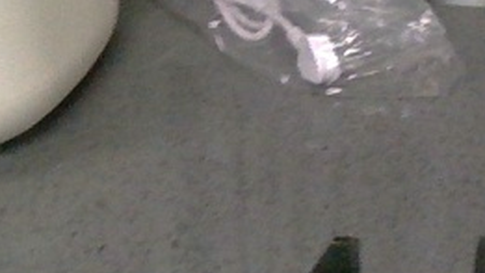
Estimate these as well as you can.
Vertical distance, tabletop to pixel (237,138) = 0.0cm
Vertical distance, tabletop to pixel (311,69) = 1.5cm
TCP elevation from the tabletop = 19.0cm
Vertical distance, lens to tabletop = 26.2cm
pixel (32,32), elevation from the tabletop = 7.8cm
